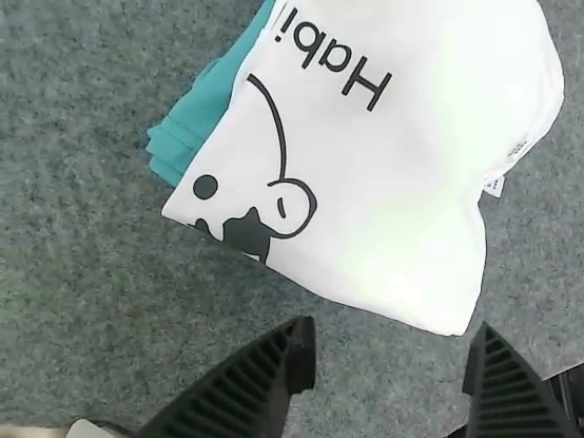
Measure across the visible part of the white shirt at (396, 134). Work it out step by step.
True size ≈ 17.4 cm
Endpoints: (218, 58), (504, 181)
Size in the image = √((504 − 218)² + (181 − 58)²) = 311 px
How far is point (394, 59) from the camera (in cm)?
21.4
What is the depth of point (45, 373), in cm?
23.2
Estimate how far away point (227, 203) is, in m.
0.205
